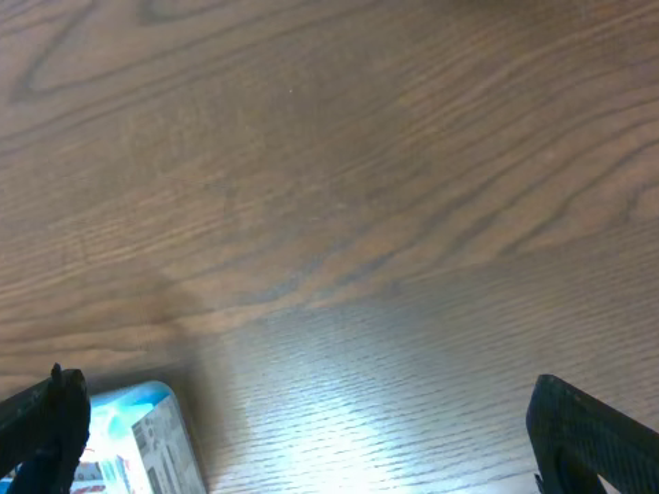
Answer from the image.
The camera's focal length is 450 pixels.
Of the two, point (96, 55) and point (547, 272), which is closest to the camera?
Point (547, 272)
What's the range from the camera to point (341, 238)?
32.2 cm
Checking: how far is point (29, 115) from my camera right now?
36.9 cm
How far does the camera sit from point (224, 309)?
34.4 cm
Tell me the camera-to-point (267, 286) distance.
33.6 cm
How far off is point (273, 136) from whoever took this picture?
32.8 cm
